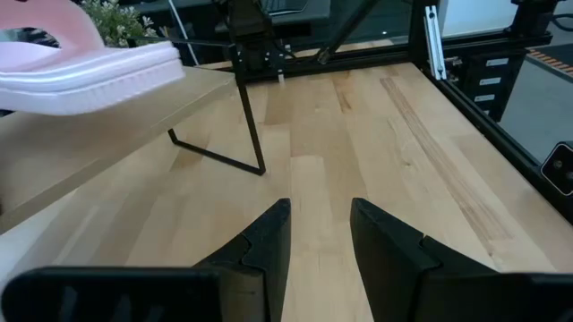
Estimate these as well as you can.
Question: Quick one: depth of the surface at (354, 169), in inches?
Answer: 16.8

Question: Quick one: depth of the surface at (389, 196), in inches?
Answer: 14.7

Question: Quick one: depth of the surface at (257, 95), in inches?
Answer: 27.0

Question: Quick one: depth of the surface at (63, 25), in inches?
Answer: 9.9

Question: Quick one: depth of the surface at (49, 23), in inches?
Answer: 9.6

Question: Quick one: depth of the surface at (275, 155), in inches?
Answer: 19.0

